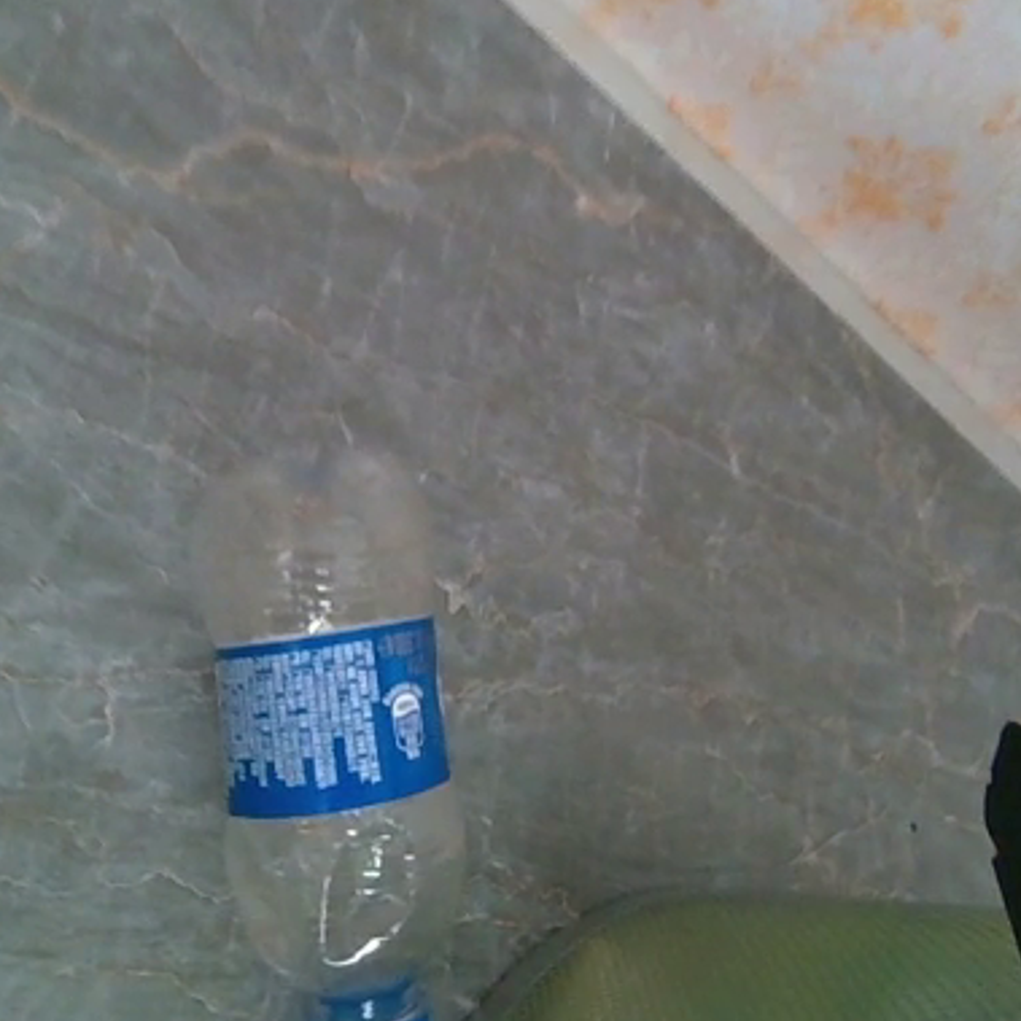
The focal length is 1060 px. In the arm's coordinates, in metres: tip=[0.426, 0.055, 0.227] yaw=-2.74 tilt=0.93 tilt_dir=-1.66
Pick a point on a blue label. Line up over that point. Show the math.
Blue label: pixel (332, 739)
Spot straight below the gripper: (31, 767)
Offset right in the picture ~ 0.058 m
Offset up in the picture ~ 0.006 m
Picture right, in the arm's axes = (cos(yaw), sin(yaw)) = (cos(-2.74), sin(-2.74)) = (-0.920, -0.391)
Picture up, in the arm's axes = (-sin(yaw), cos(yaw)) = (0.391, -0.920)
Move = offset right * picture right + offset up * picture up = 0.058 * (-0.920, -0.391) + 0.006 * (0.391, -0.920) = (-0.051, -0.028) m
New position = tip + move = (0.426, 0.055) + (-0.051, -0.028) = (0.375, 0.027) m
Length of the move = sqrt((-0.051)**2 + (-0.028)**2) = 0.058 m
Lined up to begin with (within 0.02 m)? 0.058 >= 0.02, so no
